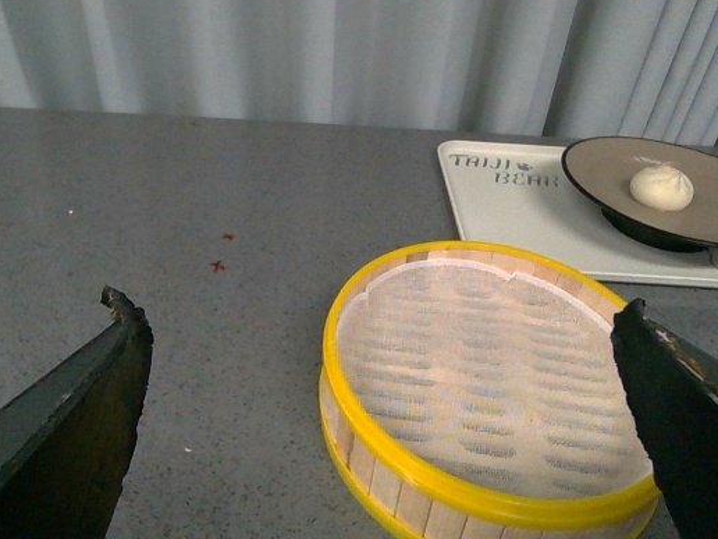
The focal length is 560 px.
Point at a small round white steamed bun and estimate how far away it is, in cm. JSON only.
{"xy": [660, 187], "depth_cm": 57.2}
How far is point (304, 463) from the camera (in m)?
0.338
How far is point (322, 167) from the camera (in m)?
0.687
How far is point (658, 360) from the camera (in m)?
0.086
